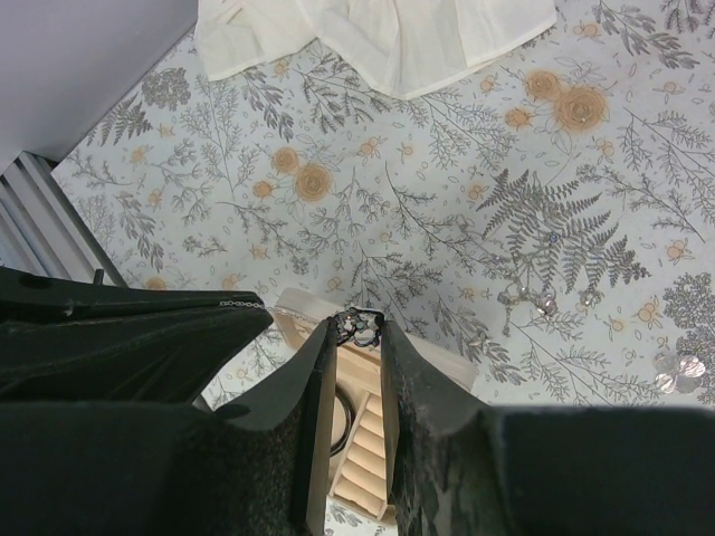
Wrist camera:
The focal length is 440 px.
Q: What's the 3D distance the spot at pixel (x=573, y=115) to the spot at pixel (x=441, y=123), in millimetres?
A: 121 millimetres or so.
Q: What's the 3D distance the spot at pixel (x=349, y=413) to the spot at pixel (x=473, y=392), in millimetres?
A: 116 millimetres or so.
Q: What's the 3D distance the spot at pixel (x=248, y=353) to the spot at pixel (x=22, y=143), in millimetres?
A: 394 millimetres or so.
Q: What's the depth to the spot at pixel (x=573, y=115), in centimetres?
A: Estimated at 40.3 centimetres.
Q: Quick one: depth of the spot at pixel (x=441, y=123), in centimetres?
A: The spot at pixel (x=441, y=123) sits about 42.9 centimetres away.
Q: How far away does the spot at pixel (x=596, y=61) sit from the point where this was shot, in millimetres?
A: The depth is 403 millimetres.
